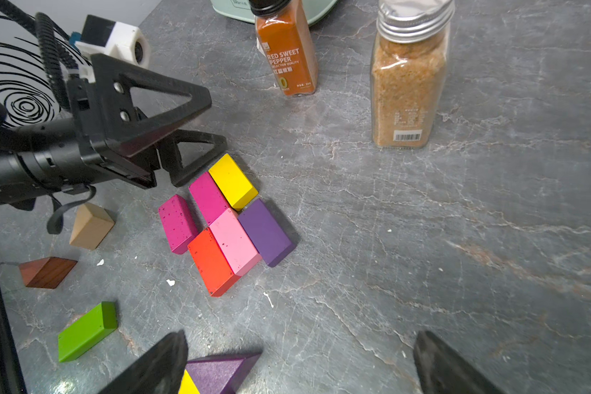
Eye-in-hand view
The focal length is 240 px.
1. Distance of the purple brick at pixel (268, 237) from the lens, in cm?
22.4 cm
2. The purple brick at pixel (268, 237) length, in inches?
2.4 in
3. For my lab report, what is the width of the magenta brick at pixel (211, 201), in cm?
2.9 cm
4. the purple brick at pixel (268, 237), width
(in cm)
2.9 cm
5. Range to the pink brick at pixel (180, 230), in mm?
258 mm
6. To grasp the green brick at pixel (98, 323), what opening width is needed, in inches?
1.3 in
